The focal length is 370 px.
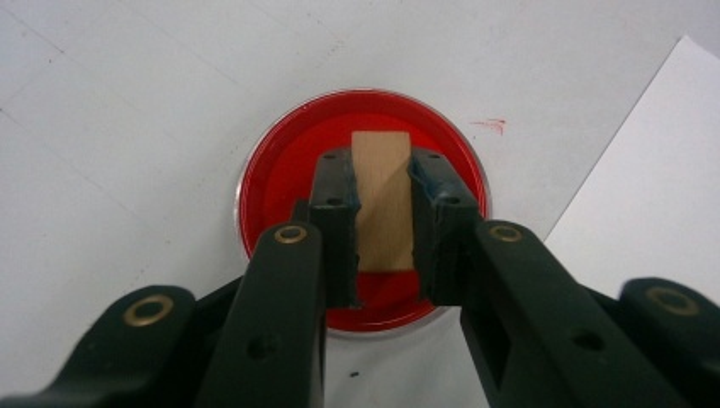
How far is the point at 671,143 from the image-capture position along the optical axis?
13.3 cm

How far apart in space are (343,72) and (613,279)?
119 millimetres

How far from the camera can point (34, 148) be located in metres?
0.13

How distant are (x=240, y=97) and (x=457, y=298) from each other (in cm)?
10.4

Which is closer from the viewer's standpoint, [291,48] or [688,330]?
[688,330]

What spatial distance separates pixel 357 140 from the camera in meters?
0.09

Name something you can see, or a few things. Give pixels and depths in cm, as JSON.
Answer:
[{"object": "small wooden block", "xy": [382, 182], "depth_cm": 8.9}]

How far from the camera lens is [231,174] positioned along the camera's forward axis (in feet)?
0.42

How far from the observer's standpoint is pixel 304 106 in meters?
0.12

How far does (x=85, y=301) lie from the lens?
0.392ft

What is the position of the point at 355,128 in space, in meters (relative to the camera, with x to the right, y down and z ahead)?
(-0.001, -0.025, 0.120)

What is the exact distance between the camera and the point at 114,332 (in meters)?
0.05

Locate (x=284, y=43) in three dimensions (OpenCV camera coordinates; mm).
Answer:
(-29, -62, 141)

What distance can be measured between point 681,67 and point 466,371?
0.458 feet

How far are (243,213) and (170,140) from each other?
0.155 feet

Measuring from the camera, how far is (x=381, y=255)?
92 millimetres

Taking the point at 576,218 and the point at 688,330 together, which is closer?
the point at 688,330

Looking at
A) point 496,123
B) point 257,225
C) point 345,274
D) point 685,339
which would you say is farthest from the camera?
point 496,123
